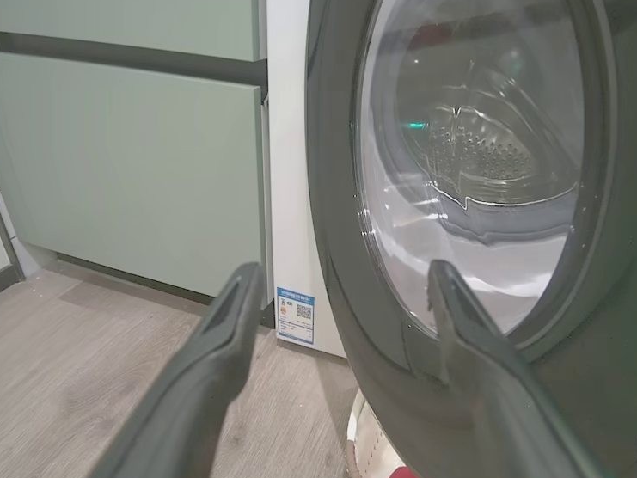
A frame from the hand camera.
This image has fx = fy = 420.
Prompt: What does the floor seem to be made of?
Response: The floor seems to be made of wood or wood-look planks.

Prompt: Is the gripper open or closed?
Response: It is open.

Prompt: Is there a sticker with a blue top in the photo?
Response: Yes, there is.

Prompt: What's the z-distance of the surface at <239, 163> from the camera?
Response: As far as I can tell, the surface at <239, 163> is 61.6 centimeters from the camera.

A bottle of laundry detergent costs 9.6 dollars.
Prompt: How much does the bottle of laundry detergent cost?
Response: The bottle of laundry detergent costs 9.6 dollars.

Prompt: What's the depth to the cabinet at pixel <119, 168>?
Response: The estimated depth of the cabinet at pixel <119, 168> from the camera is 71.0 centimeters.

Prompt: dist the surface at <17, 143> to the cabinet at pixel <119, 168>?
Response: The direct distance between the surface at <17, 143> and the cabinet at pixel <119, 168> works out to 22.2 centimeters.

